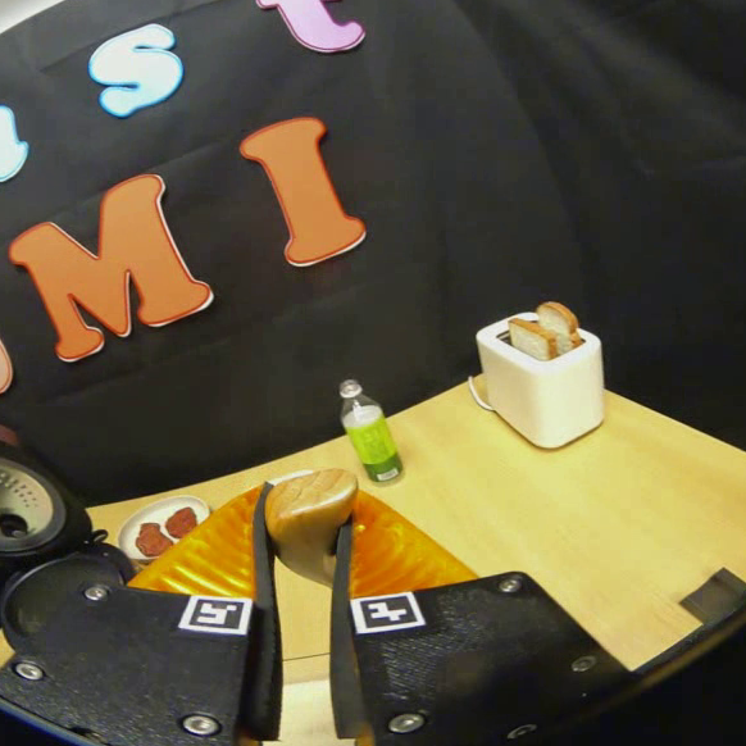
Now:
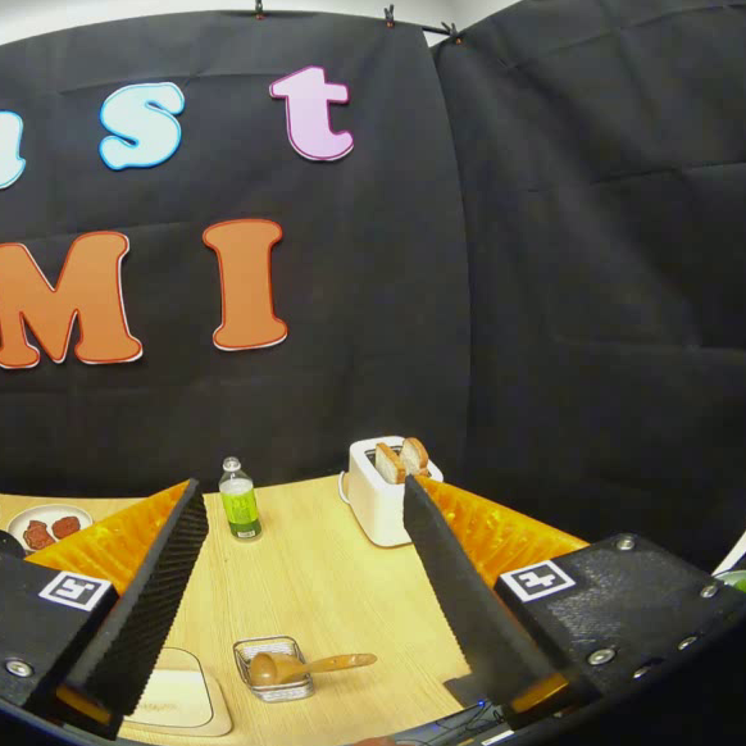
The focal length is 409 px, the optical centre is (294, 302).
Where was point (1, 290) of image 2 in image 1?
[42, 278]
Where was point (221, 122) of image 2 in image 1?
[219, 42]
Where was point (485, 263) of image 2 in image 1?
[543, 121]
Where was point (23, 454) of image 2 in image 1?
[115, 453]
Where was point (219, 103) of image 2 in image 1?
[210, 27]
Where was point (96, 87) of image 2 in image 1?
[76, 53]
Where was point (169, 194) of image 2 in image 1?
[190, 121]
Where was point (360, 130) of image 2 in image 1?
[365, 18]
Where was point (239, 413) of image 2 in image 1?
[338, 335]
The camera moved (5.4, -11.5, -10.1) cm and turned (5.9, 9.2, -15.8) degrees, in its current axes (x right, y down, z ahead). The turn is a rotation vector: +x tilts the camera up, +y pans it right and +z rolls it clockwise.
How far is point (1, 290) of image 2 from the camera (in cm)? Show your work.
In image 1: (42, 278)
Lens distortion: too large to triangulate
Estimated depth ~ 73.8 cm
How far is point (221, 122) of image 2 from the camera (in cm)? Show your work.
In image 1: (219, 42)
Lens distortion: too large to triangulate
Estimated depth ~ 80.8 cm
